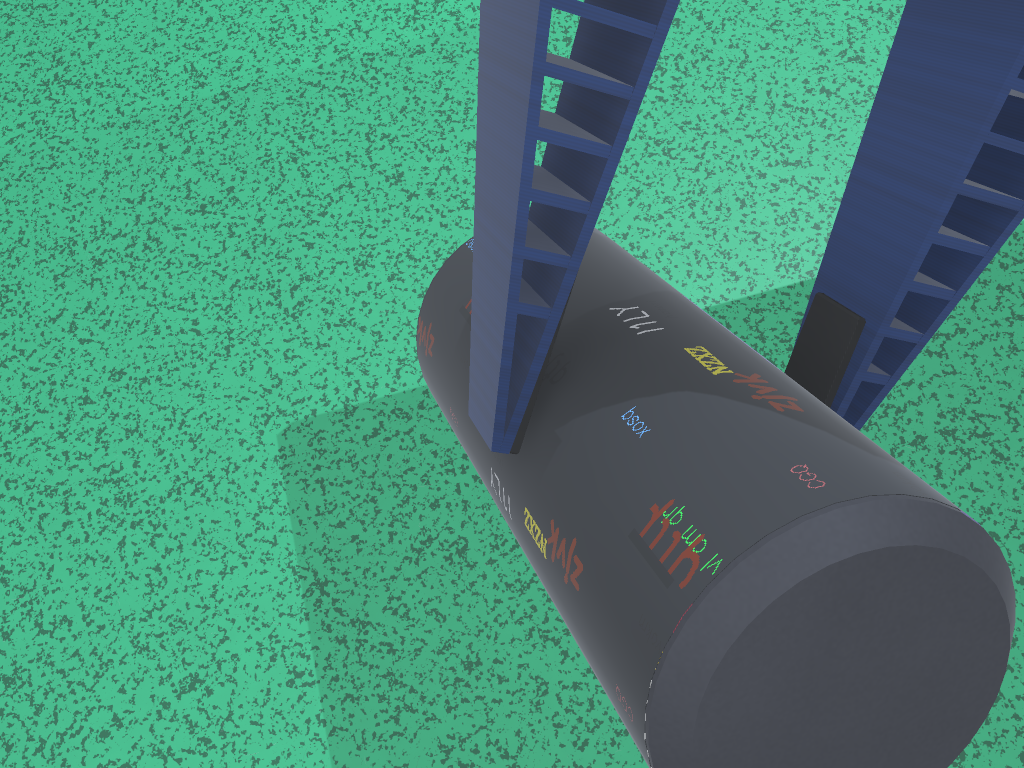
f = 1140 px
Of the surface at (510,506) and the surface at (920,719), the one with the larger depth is the surface at (510,506).
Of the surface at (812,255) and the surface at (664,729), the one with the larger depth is the surface at (812,255).
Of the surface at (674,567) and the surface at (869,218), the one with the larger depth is the surface at (869,218).
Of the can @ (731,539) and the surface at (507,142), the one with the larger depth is the surface at (507,142).
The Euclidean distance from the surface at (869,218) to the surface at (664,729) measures 10 centimeters.
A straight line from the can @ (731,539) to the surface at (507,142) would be 7 centimeters long.
